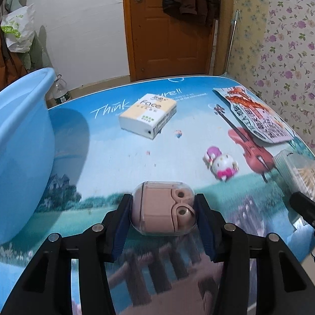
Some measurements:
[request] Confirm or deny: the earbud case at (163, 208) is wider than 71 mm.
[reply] No
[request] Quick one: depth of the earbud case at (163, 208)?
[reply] The distance between the lens and the earbud case at (163, 208) is 96 mm.
